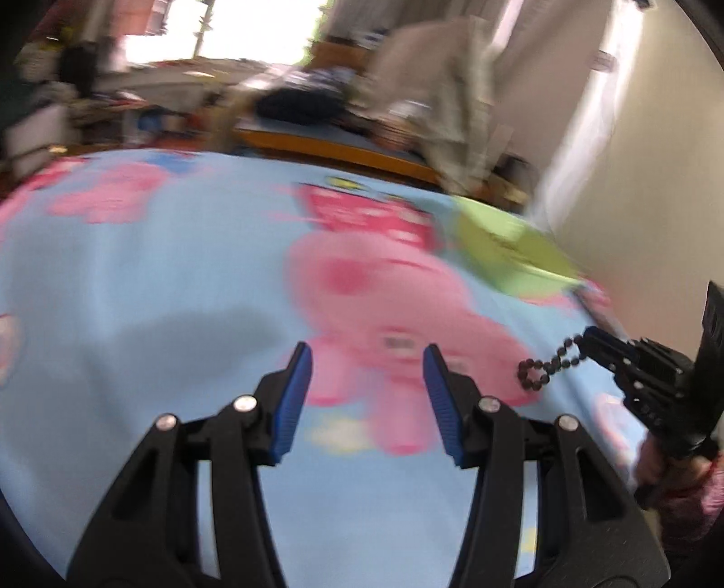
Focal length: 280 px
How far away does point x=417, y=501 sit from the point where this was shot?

115mm

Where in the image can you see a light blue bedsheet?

x=136, y=294

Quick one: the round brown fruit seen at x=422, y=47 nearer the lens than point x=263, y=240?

I can't tell, because I don't see any round brown fruit.

